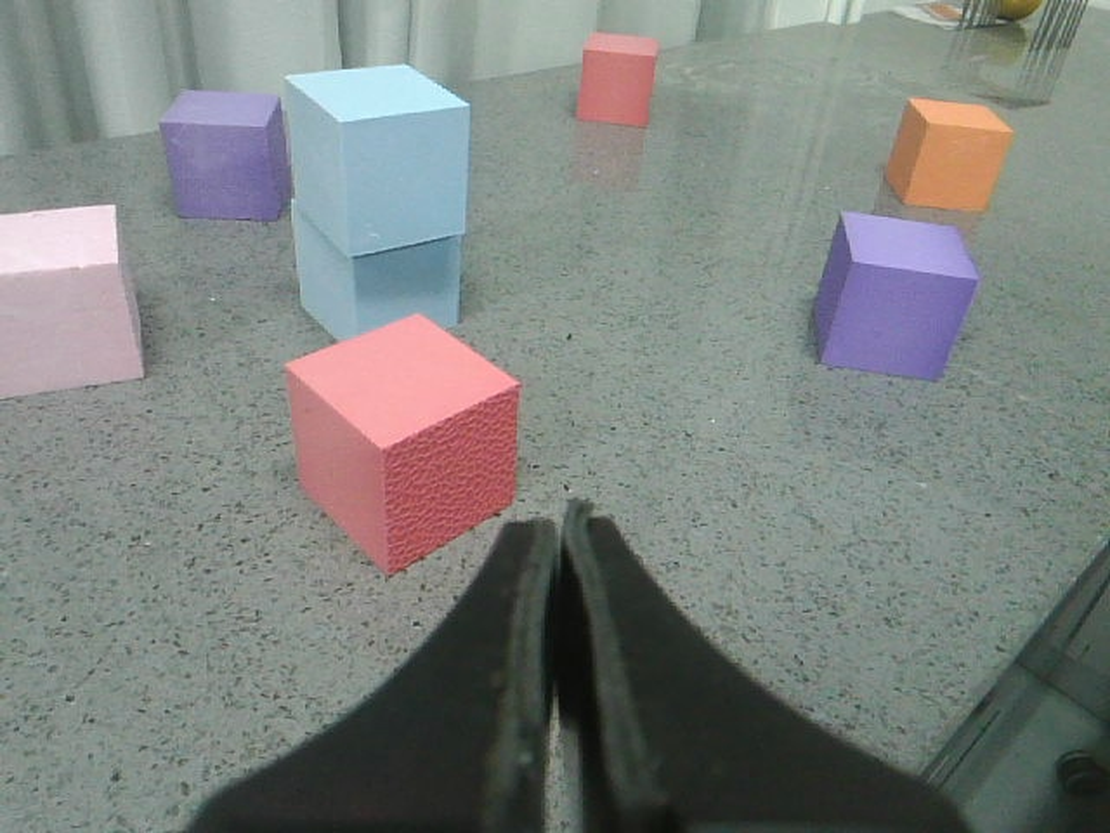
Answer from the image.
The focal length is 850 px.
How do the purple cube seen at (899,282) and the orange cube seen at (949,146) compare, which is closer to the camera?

Looks like the purple cube.

